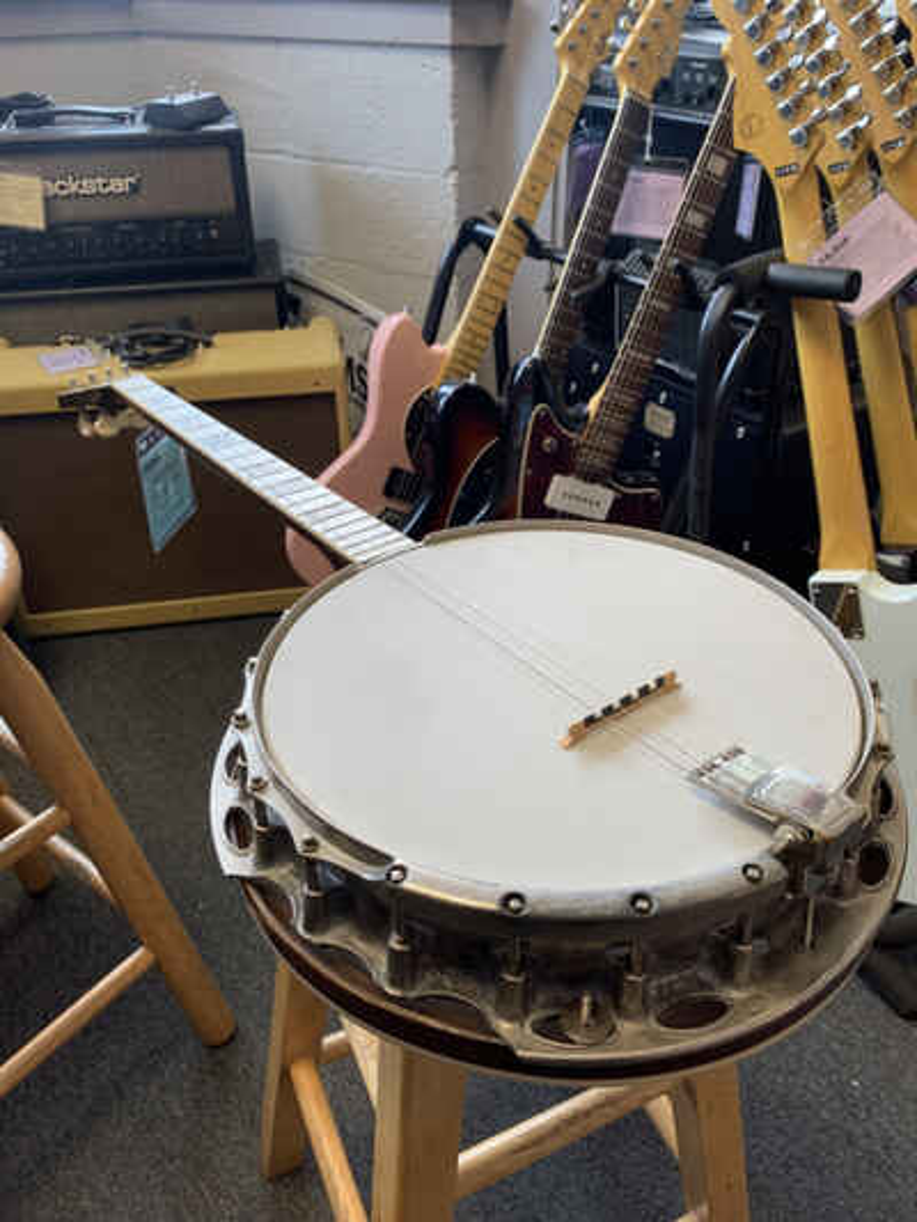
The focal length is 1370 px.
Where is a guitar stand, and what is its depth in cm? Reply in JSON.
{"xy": [732, 361], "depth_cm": 129.2}
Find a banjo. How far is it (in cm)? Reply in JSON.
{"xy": [558, 776], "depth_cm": 81.9}
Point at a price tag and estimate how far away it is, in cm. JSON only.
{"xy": [163, 484], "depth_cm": 126.4}
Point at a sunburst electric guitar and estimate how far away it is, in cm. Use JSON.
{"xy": [622, 395], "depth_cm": 143.9}
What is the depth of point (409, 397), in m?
1.674
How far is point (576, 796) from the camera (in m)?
0.806
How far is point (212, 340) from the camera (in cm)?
189.2
